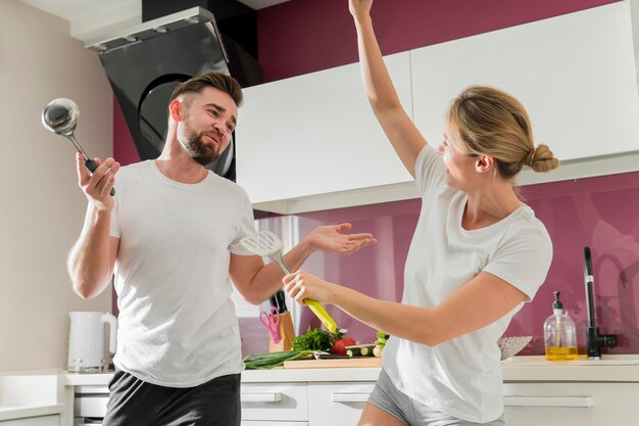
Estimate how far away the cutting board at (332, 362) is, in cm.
268.8
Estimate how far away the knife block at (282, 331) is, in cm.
333.8
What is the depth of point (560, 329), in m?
2.746
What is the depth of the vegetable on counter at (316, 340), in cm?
306.2
